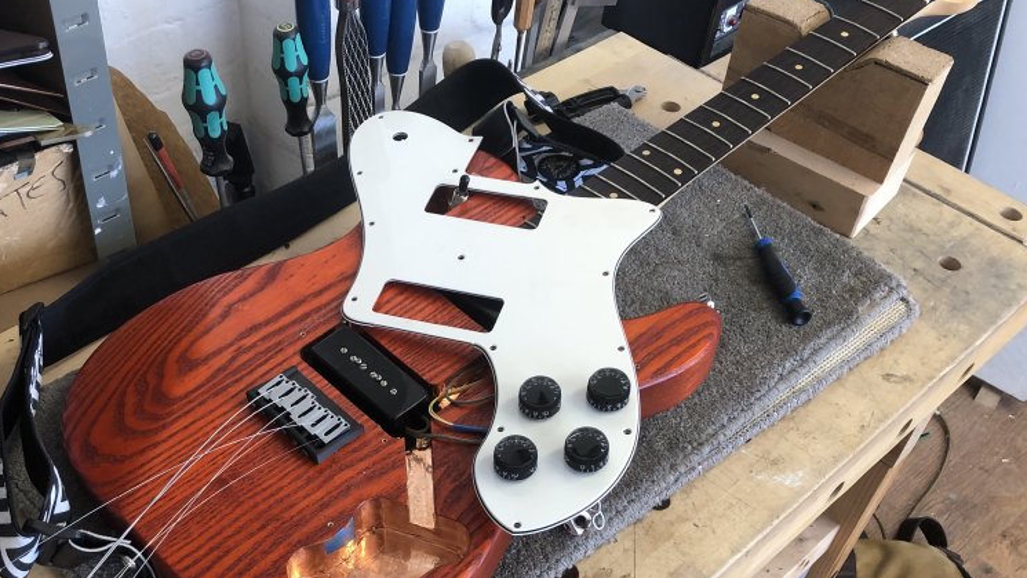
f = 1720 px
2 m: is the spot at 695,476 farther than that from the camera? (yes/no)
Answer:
no
